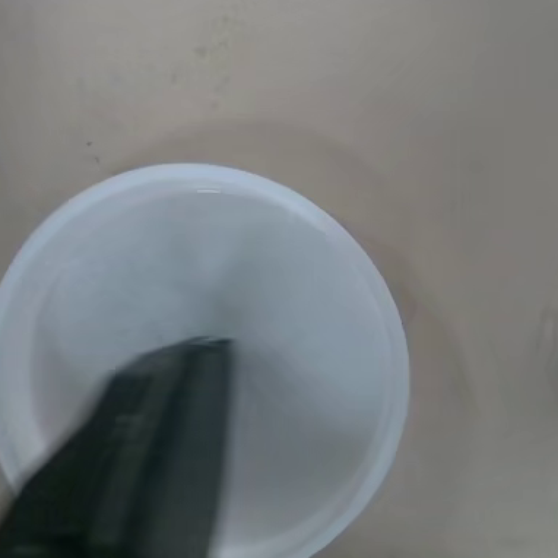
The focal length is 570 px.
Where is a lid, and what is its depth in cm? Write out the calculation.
Location: (227, 263)
Edges: (9, 267), (393, 459)
Span in pixels = √((393 - 9)² + (459 - 267)²) = 429 px
Actual span ≈ 7.3 cm
Depth = focal length × actual span / span in pixels = 570 × 7.3 / 429 = 9.7 cm
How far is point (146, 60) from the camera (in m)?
0.098
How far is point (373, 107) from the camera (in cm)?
9.7
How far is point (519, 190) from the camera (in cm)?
9.7
